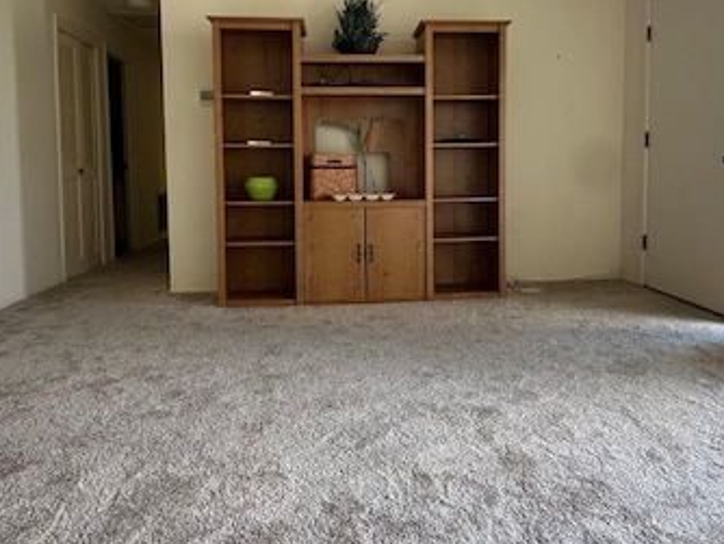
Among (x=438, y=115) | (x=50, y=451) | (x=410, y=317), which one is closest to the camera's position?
(x=50, y=451)

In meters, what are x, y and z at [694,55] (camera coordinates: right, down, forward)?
(2.07, -1.36, 3.32)

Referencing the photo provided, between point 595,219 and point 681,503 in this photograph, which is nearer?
point 681,503

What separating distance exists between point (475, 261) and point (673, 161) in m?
1.49

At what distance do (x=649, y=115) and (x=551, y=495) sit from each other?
3.24 metres

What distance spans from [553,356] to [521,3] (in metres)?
2.76

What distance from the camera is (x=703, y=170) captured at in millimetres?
3369

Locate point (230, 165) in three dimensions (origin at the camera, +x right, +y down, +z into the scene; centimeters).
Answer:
(-93, -79, 406)

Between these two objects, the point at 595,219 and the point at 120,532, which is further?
the point at 595,219

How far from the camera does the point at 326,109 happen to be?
3985mm

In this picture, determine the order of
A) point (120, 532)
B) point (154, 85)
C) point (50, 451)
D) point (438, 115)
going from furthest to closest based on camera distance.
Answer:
1. point (154, 85)
2. point (438, 115)
3. point (50, 451)
4. point (120, 532)

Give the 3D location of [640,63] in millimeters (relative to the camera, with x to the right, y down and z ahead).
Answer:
(2018, -1520, 3885)

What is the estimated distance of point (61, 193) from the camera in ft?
15.0

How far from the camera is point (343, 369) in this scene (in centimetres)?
257

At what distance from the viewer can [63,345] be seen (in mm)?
2968

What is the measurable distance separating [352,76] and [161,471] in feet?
9.74

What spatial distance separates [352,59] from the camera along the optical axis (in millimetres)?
3547

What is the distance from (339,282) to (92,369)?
1630 millimetres

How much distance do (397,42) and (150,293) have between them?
252 cm

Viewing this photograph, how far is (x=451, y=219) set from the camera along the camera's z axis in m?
4.17

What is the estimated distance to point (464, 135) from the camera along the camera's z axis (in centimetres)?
406

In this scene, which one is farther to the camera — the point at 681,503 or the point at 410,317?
the point at 410,317

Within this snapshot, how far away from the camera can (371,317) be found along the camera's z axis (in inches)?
136
